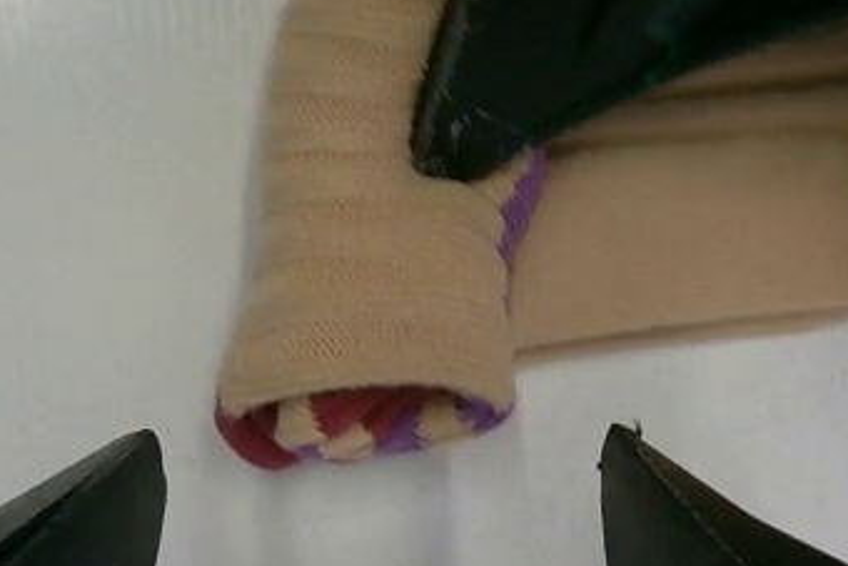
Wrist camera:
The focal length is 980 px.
Robot, how far forward along the approach axis is the tan sock at pixel (709, 208) from your fingertips?
0.08 m
What lateral correction lines the TCP up with the tan sock at pixel (709, 208)?
right by 0.07 m
